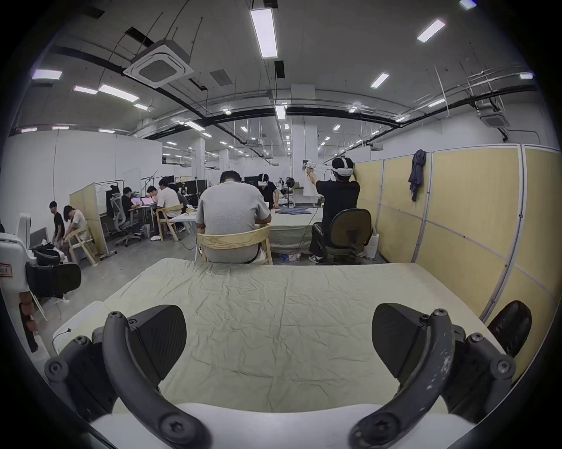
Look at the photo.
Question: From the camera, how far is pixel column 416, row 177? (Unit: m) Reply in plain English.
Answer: Close to 1.24 meters.

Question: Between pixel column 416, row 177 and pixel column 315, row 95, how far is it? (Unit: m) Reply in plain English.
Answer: Somewhere around 6.31 meters.

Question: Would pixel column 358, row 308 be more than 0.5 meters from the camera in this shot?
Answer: yes

